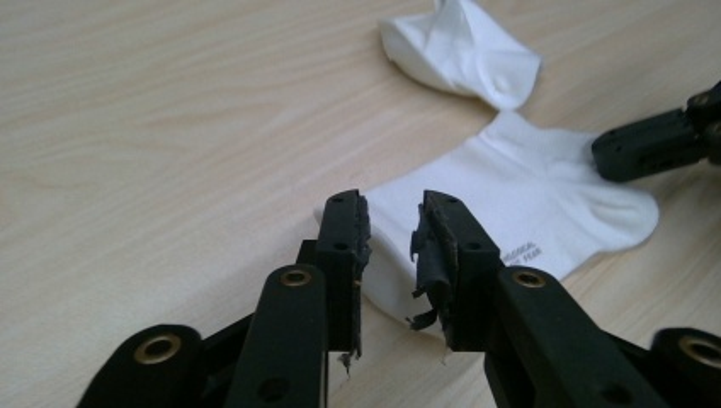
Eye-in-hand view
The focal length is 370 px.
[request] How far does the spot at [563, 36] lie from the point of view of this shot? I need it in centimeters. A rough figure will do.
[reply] It's roughly 28 centimeters from the lens.
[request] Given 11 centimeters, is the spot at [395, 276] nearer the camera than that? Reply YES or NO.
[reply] NO
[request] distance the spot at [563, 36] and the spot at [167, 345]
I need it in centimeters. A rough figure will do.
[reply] I get 32 centimeters.
